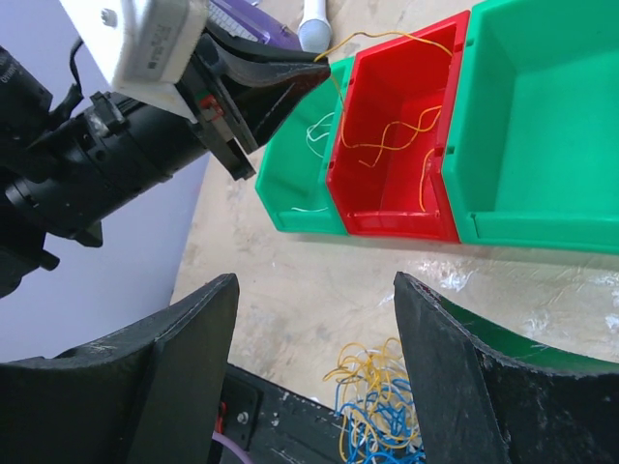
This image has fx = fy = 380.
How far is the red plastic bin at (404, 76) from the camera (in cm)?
34.2
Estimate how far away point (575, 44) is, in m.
0.289
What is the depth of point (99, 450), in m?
0.062
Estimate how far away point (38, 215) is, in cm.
20.8
